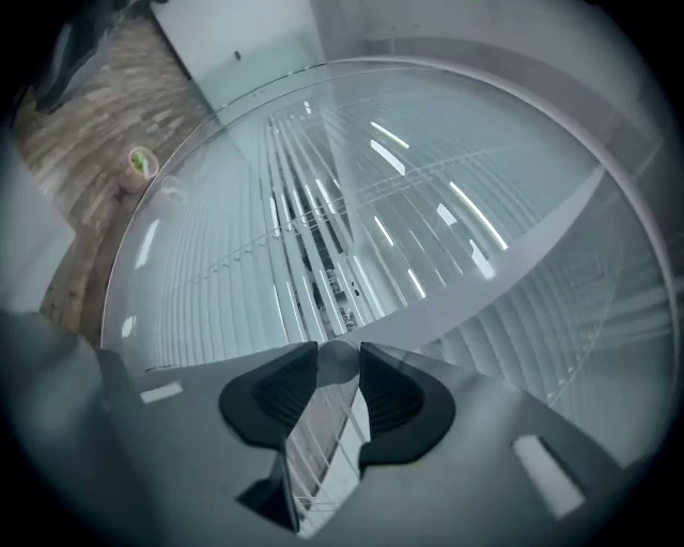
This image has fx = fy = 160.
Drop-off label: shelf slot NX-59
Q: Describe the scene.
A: A fisheye view looks past a gripper with dark fingers toward a big, shiny, rounded surface covered in streaky reflections. Wood-look flooring is visible on the left, with a small round item with something green in it. Pale panels or walls are in the background.
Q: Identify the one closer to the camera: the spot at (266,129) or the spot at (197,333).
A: spot at (197,333)
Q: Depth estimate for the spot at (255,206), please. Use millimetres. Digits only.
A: 240
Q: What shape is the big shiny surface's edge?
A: Its edge is curved and rounded.
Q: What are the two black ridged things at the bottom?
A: Gripper fingers
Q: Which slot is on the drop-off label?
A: The drop-off label says slot NX-59.
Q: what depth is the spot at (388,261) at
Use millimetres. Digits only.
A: 164
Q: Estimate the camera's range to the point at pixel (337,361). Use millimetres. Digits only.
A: 104
